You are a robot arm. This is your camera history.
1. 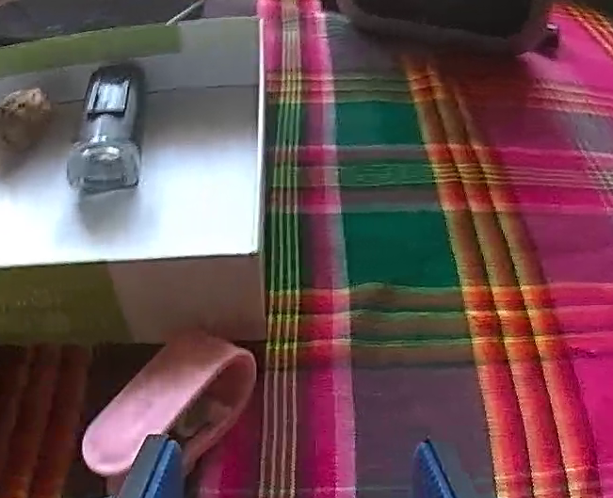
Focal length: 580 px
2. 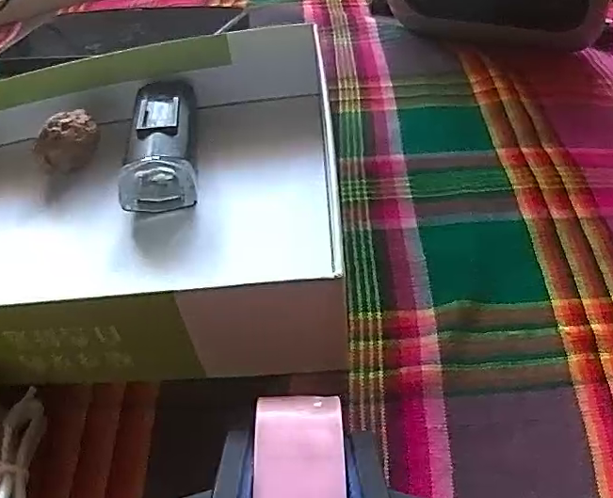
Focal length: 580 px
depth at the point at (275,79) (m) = 0.242
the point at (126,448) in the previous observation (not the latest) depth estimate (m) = 0.121
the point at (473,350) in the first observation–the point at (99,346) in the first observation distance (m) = 0.111
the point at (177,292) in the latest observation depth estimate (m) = 0.124
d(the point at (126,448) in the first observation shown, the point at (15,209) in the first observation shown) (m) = 0.128
